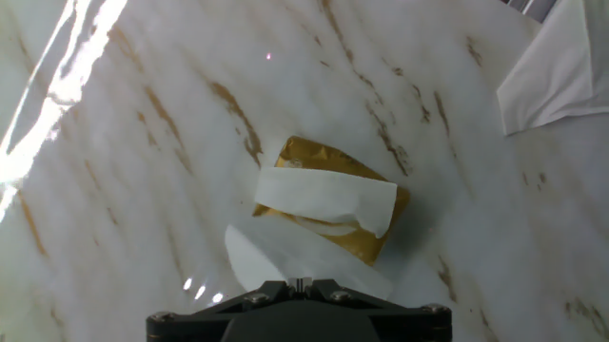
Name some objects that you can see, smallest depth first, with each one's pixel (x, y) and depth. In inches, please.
- white paper piece: [321, 195], 15.2 in
- gold foil packet: [297, 152], 15.6 in
- white paper piece: [564, 71], 15.8 in

